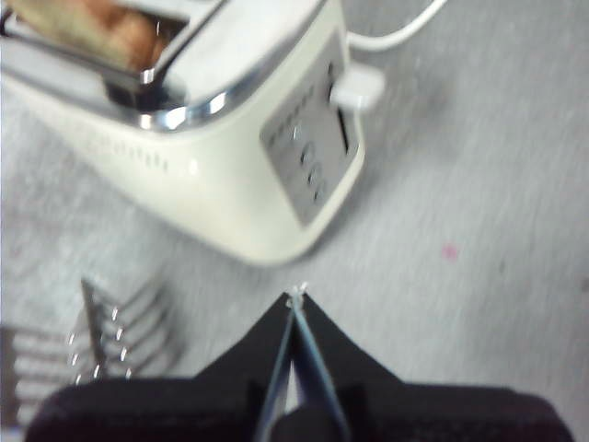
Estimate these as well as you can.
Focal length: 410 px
<question>How far to go forward till I'm level with the button at 308,154? (Unit: metres) Tell me briefly.</question>
<answer>Looks like 0.145 m.</answer>
<question>how much left or right till im lined up with the button at 308,154
(Unit: metres) Tell me briefly.</question>
<answer>Best guess: 0.005 m to the right.</answer>
<question>in gripper frame, up/down to the button at 308,154? (Unit: metres) Tell me briefly.</question>
<answer>Estimate: 0.016 m up.</answer>
